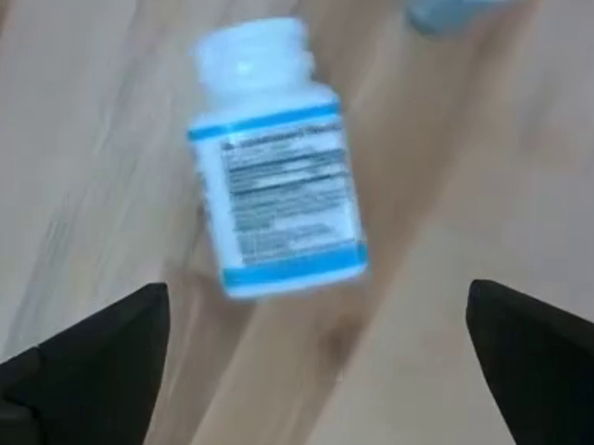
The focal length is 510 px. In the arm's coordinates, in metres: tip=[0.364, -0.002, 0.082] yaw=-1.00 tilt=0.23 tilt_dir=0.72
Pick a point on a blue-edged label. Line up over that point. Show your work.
Blue-edged label: pixel (275, 199)
Spot straight below the gripper: (310, 260)
Error right in the image: about -0.011 m
Error up in the image: about 0.019 m
Image right, in the arm's axes = (cos(yaw), sin(yaw)) = (cos(-1.00), sin(-1.00)) = (0.540, -0.841)
Image up, in the arm's axes = (-sin(yaw), cos(yaw)) = (0.841, 0.540)
Move = error right * image right + error up * image up = -0.011 * (0.540, -0.841) + 0.019 * (0.841, 0.540) = (0.010, 0.020) m
Target = tip + move = (0.364, -0.002) + (0.010, 0.020) = (0.374, 0.018) m
Length of the move = sqrt(0.010^2 + 0.020^2) = 0.022 m
Lined up already (within 0.02 m)? 0.022 >= 0.02, so no
